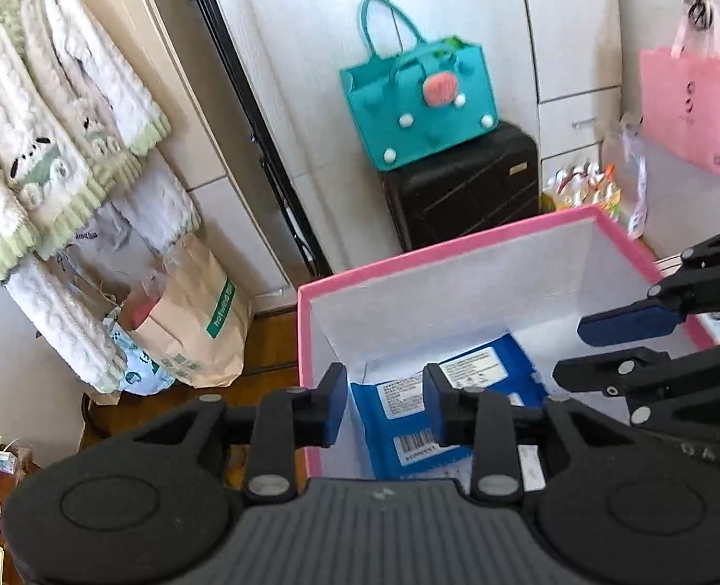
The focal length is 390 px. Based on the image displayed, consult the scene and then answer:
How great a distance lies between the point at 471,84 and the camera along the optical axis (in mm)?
682

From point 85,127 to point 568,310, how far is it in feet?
2.844

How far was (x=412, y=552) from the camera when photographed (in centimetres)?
4.4

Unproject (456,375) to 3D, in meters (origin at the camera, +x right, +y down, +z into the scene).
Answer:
(0.069, 0.060, 0.271)

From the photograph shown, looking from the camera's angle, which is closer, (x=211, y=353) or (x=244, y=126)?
(x=211, y=353)

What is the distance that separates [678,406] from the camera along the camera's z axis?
83 millimetres

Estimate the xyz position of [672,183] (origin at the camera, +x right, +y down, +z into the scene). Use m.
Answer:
(0.908, -0.314, 0.839)

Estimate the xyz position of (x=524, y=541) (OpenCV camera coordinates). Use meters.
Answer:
(0.023, 0.037, 0.045)

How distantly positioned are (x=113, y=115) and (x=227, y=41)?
301mm

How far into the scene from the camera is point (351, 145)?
2.982 ft

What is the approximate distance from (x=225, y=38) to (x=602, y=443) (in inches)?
35.63

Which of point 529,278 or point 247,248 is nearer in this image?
point 529,278

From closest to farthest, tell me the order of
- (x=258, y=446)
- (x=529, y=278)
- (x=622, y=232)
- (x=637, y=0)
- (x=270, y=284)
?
1. (x=258, y=446)
2. (x=622, y=232)
3. (x=529, y=278)
4. (x=637, y=0)
5. (x=270, y=284)

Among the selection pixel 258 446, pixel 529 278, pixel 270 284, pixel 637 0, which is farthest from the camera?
pixel 270 284

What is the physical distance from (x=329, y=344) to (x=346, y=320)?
0.024 metres

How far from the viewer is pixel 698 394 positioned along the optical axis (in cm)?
8.0

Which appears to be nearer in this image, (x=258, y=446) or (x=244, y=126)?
(x=258, y=446)

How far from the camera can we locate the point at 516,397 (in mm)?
245

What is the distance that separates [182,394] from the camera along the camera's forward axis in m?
1.207

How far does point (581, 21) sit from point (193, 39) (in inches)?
41.70

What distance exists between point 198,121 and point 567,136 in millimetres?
1049

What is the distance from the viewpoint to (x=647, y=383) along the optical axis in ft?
0.332

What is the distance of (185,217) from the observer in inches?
38.82
